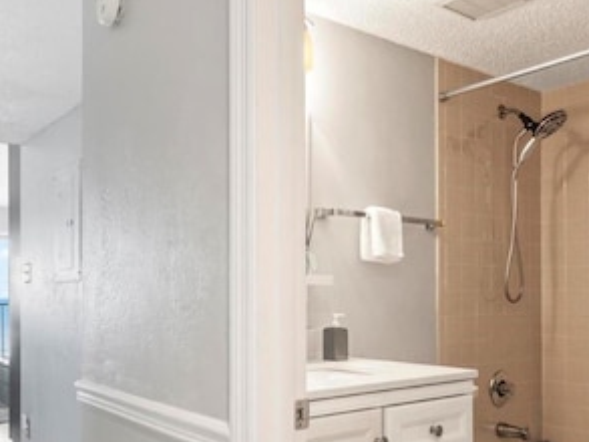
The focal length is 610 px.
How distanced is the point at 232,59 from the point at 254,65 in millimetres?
67

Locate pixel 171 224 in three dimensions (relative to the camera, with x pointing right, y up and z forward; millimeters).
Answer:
(-302, -9, 1446)

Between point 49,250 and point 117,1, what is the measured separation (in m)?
2.29

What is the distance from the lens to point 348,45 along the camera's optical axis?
2.61 metres

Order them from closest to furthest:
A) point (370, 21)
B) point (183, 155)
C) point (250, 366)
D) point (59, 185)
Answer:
point (250, 366) → point (183, 155) → point (370, 21) → point (59, 185)

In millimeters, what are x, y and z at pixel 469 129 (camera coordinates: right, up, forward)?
(805, 421, 3103)

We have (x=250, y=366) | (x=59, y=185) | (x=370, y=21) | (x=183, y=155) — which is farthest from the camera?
(x=59, y=185)

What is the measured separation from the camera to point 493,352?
10.2ft

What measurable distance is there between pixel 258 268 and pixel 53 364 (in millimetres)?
2684

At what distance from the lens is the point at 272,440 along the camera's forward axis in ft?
3.92

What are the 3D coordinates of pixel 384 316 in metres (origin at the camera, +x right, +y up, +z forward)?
(0.36, -0.41, 2.60)

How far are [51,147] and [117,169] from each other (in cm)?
223

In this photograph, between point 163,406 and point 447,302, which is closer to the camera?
point 163,406

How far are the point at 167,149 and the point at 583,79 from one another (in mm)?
2637

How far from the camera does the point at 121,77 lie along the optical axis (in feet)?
5.57

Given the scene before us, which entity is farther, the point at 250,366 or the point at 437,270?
the point at 437,270

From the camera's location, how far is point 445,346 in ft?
9.35

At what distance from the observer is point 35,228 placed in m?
3.75

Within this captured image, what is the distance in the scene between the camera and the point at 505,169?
328 cm

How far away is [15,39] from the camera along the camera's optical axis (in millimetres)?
2429

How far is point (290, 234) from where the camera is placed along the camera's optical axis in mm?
1275

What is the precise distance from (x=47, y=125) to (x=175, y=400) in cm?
280

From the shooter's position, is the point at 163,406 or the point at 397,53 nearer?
the point at 163,406
